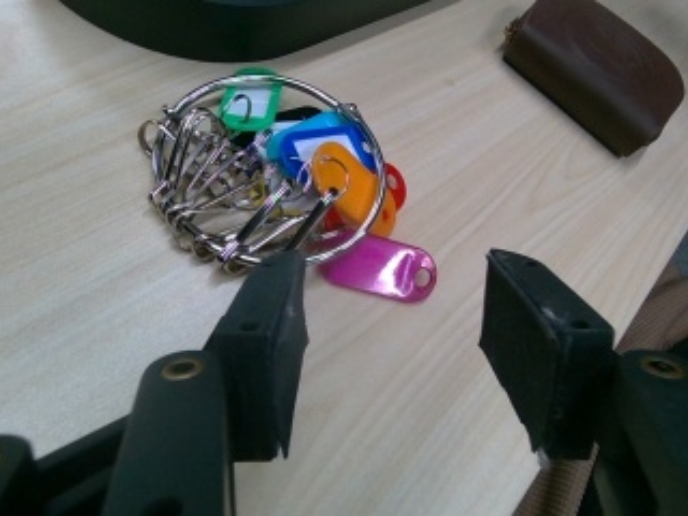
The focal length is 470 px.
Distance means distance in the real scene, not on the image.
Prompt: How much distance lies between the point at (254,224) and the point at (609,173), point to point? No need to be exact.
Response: 0.21 metres

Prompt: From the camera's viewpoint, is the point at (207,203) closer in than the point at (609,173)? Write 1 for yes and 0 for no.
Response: 1

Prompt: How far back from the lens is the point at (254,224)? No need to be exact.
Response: 0.16 metres

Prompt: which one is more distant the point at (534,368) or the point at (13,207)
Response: the point at (13,207)

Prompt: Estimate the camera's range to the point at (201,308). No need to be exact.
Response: 0.16 metres

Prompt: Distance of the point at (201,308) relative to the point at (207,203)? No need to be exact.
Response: 0.04 metres

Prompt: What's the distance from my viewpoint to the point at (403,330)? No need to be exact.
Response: 0.18 metres

